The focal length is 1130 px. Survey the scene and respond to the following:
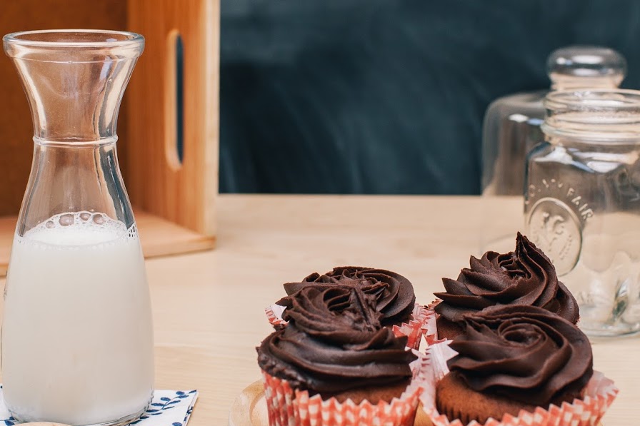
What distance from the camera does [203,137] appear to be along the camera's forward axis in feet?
4.22

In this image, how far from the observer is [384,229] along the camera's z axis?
1.42 meters

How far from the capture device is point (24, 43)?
701mm

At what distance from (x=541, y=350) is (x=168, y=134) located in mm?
813

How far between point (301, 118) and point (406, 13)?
0.22 metres

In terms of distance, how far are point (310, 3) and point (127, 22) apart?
328mm

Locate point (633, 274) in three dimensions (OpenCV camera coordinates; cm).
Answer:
(28, 5, 102)

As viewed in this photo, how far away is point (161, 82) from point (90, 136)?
0.66 meters

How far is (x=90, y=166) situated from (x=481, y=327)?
274mm

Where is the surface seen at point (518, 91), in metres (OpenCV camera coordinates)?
(0.30, -0.19, 1.76)

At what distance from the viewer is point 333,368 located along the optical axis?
0.64 meters

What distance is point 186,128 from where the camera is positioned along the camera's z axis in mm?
1321

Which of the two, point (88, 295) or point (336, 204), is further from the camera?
point (336, 204)

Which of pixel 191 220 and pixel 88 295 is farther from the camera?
pixel 191 220

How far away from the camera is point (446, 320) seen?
0.76 meters

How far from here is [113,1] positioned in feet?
4.87

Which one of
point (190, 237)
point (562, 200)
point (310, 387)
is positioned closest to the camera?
point (310, 387)

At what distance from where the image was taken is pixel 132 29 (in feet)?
4.84

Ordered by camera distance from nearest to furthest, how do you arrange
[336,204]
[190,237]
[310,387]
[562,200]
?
[310,387] < [562,200] < [190,237] < [336,204]

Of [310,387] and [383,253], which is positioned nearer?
[310,387]

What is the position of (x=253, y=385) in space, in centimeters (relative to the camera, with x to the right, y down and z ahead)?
(-5, 12, 78)

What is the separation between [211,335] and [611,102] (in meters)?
0.41

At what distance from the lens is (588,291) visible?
1045mm
